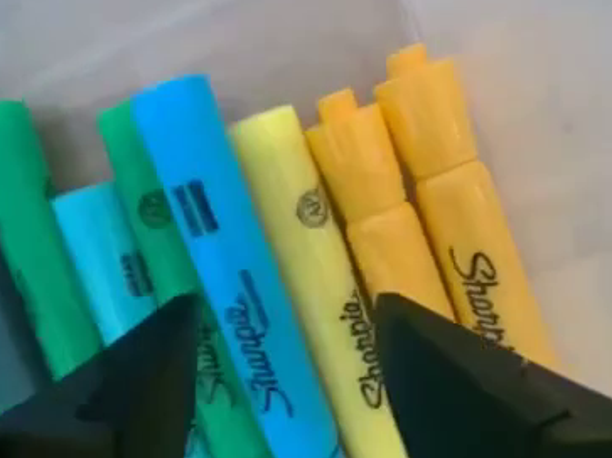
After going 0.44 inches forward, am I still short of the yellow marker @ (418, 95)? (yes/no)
Yes
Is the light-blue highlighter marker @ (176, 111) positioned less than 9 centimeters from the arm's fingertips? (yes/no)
Yes
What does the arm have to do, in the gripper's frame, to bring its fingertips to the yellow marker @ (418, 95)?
Move the gripper 0.029 meters right, 0.042 meters up and 0.028 meters forward.
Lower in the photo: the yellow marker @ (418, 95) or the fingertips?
The fingertips are lower in the photo.
